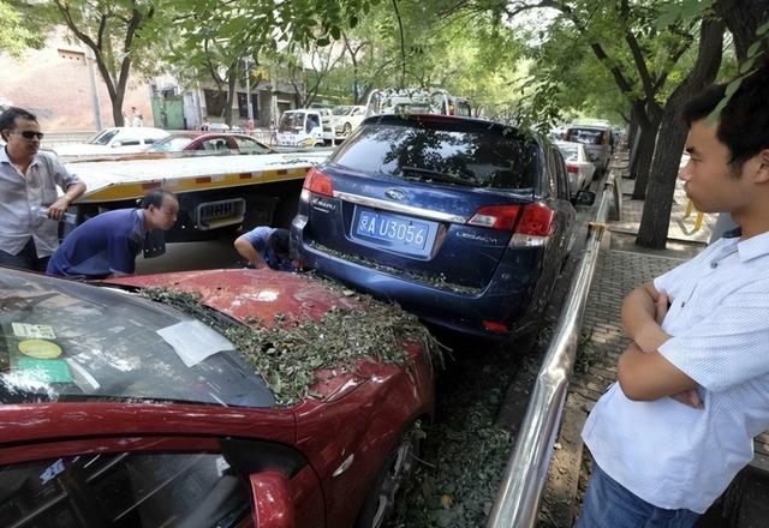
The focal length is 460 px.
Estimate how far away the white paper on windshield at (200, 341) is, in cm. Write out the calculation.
Endpoints: (156, 330), (233, 349)
Real size ≈ 28.7 cm
Size in pixels = sqrt((233 - 156)^2 + (349 - 330)^2) = 79 px
Depth = focal length * real size / size in pixels = 460 * 28.7 / 79 = 167.1 cm
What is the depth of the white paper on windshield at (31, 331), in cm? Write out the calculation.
Endpoints: (12, 330), (54, 332)
Real size ≈ 12.3 cm
Size in pixels = sqrt((54 - 12)^2 + (332 - 330)^2) = 42 px
Depth = focal length * real size / size in pixels = 460 * 12.3 / 42 = 134.7 cm
